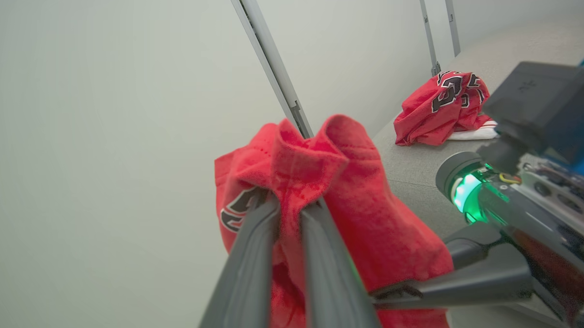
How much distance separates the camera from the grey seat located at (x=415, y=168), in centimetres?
about 49.6 cm
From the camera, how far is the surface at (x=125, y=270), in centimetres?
about 54.3 cm
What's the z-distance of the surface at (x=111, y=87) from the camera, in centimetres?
about 49.1 cm
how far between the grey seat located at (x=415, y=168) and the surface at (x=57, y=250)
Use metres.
about 0.750 m
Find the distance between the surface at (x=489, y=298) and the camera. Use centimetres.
about 10.6 cm
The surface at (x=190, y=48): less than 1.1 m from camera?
yes
